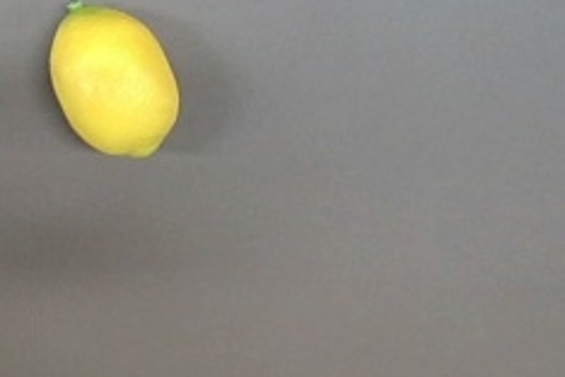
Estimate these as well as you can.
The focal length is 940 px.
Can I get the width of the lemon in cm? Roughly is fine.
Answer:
approximately 8 centimetres
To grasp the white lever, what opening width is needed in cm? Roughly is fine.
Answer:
no white lever in view
